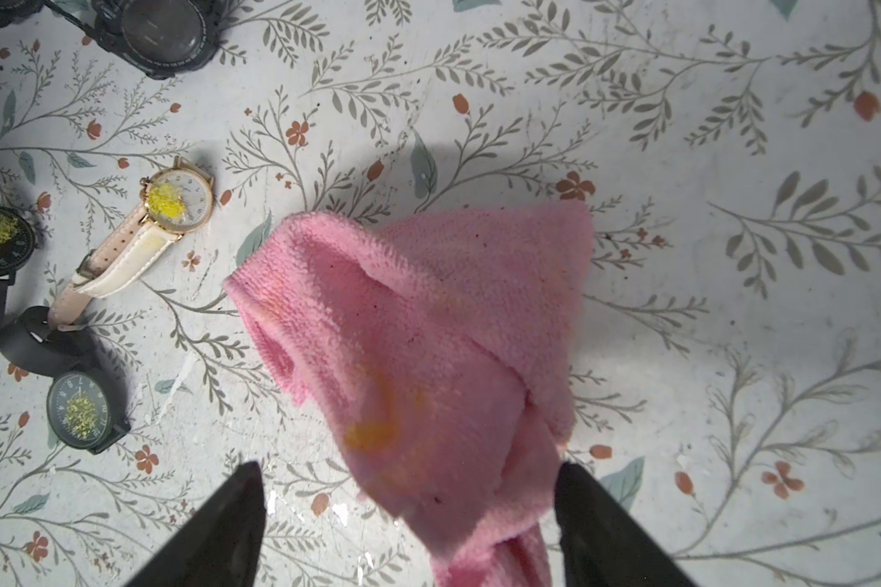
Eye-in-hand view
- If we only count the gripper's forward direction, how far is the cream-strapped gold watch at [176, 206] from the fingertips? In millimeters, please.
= 131
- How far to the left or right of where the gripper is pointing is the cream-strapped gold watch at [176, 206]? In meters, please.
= 0.123 to the left
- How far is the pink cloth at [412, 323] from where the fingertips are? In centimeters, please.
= 4.9
